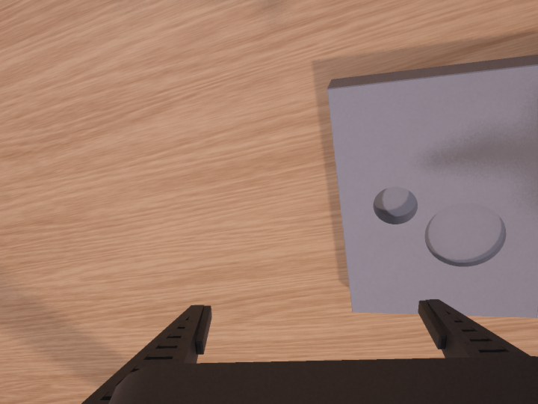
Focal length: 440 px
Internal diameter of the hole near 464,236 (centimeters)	4.0
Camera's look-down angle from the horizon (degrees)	58
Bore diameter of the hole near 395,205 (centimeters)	2.3
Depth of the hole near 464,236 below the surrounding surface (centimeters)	0.4
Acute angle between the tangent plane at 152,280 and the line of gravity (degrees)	90
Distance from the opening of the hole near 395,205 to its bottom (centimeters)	0.9
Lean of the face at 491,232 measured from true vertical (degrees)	90
